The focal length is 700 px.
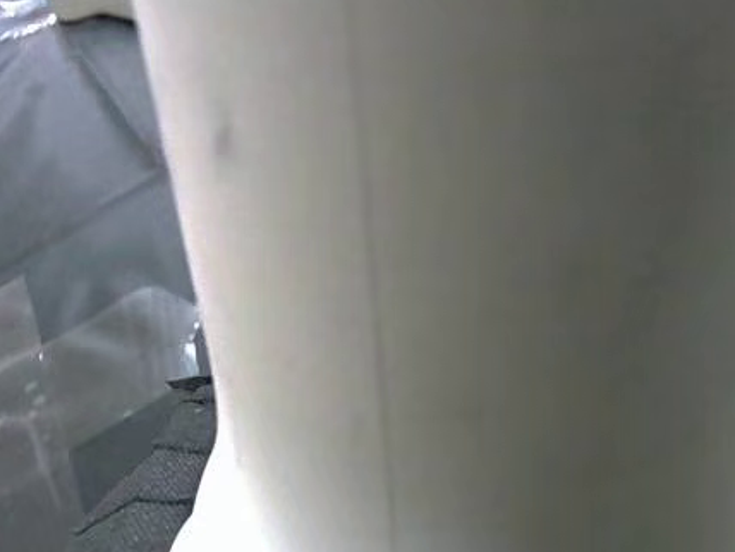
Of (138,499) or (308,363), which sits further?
(138,499)

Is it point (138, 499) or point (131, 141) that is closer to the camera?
point (138, 499)

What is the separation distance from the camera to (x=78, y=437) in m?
0.212

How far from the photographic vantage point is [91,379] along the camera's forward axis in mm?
230

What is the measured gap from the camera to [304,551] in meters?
0.057

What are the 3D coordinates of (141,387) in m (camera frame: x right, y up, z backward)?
(-0.070, -0.035, -0.220)

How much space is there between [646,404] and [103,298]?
0.242m

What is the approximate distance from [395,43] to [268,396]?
2.9 centimetres

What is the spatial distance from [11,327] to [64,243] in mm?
47

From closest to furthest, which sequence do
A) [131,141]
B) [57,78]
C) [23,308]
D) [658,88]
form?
[658,88]
[23,308]
[131,141]
[57,78]

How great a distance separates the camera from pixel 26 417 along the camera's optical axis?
226mm

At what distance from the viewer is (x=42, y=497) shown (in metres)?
0.199

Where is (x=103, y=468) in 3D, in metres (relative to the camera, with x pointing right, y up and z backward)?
(-0.075, -0.055, -0.200)

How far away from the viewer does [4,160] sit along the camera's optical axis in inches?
14.76

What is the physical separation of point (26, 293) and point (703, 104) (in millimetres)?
283

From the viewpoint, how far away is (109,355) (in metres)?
0.237

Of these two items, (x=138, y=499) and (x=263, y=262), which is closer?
(x=263, y=262)

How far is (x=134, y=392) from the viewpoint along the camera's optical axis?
22.0 cm

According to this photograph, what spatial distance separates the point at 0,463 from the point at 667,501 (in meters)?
0.213

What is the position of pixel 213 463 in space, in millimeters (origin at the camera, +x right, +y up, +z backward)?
(-16, -19, -71)

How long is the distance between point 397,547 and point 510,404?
15mm

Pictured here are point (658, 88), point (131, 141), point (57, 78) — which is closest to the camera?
point (658, 88)

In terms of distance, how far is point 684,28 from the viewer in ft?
0.131
